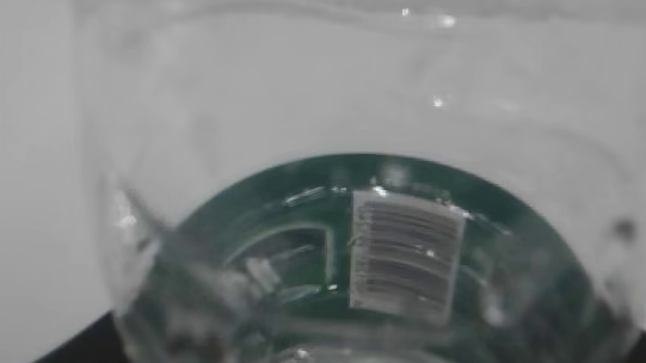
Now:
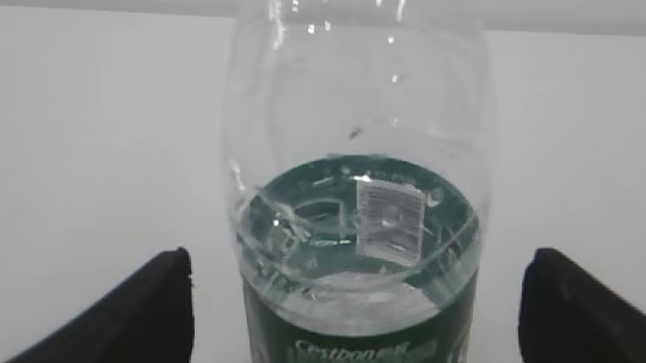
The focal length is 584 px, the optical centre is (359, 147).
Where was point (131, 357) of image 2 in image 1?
on the gripper
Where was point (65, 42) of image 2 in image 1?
out of view
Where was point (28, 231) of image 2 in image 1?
out of view
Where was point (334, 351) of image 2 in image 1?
out of view
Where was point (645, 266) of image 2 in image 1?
out of view
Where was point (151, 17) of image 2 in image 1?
out of view
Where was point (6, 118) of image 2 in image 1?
out of view
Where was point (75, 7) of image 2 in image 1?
out of view
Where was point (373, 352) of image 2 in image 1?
out of view
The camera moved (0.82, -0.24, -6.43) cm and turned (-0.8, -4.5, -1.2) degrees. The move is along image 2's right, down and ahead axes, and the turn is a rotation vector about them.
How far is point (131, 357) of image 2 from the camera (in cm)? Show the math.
Match in image 1: it moves with the camera, so can't triangulate
Estimated depth ≈ 9.1 cm
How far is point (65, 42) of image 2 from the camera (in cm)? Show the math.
Match in image 1: out of view, so can't triangulate
Estimated depth ≈ 39.3 cm
